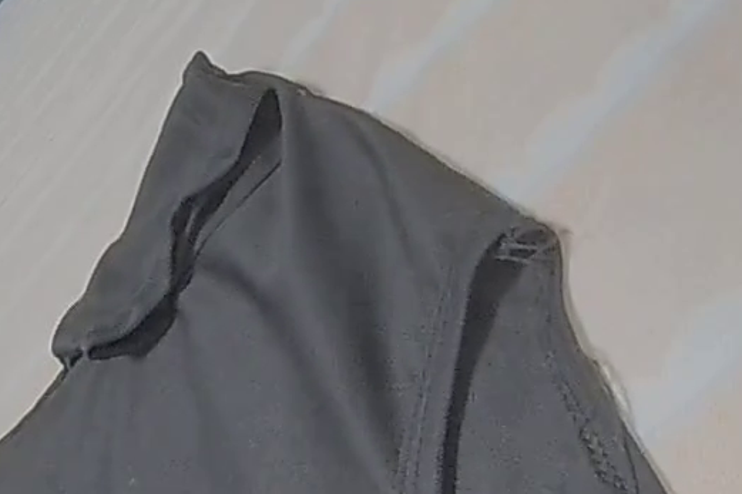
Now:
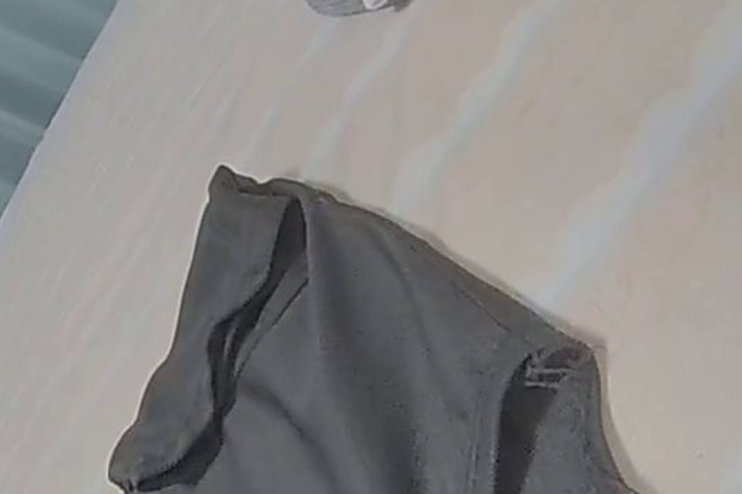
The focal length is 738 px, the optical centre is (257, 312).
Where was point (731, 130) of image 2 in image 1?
[700, 59]
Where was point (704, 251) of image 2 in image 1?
[665, 159]
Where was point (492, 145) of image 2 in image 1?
[472, 56]
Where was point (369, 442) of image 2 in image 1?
[335, 310]
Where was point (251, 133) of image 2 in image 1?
[224, 27]
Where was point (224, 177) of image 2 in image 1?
[200, 64]
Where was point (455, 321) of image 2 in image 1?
[428, 203]
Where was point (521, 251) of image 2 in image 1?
[493, 150]
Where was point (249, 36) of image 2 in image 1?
out of view
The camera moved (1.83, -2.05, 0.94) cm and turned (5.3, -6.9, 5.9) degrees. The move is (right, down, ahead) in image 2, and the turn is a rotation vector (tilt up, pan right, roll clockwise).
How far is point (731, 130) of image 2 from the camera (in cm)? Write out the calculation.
Same point in image 1: (700, 59)
Lens distortion: too large to triangulate
Depth by eye ≈ 14.8 cm
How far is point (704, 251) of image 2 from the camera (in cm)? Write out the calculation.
Same point in image 1: (665, 159)
Lens distortion: too large to triangulate
Depth by eye ≈ 14.7 cm
